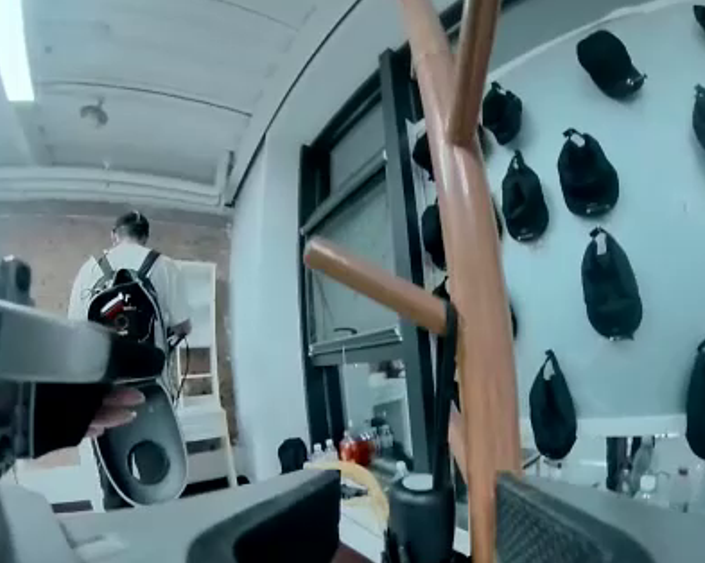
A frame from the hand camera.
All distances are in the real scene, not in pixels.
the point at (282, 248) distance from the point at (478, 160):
169.8cm.
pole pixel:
(479, 386)
